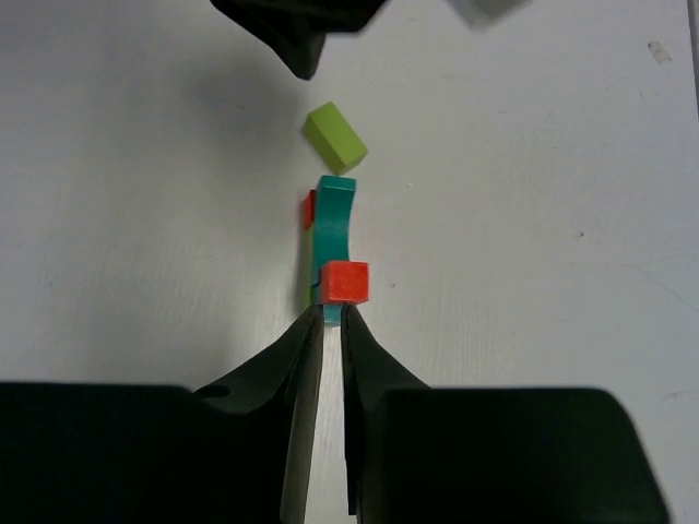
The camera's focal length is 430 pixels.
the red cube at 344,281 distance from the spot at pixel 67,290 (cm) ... 18.8
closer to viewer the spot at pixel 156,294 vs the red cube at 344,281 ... red cube at 344,281
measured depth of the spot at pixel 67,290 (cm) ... 28.4
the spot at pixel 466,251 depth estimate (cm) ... 36.9
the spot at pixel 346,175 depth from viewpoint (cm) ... 35.3
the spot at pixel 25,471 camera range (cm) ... 3.0
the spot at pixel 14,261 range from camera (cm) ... 27.9
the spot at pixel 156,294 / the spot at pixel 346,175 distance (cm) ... 17.2
